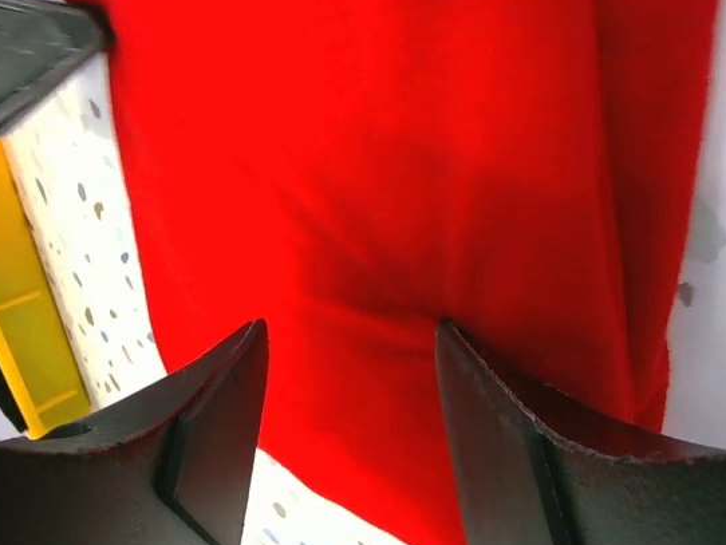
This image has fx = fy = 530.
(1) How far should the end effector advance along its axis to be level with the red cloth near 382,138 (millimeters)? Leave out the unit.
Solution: 23
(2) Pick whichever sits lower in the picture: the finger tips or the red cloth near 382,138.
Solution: the finger tips
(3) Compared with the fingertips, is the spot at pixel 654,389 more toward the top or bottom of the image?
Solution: bottom
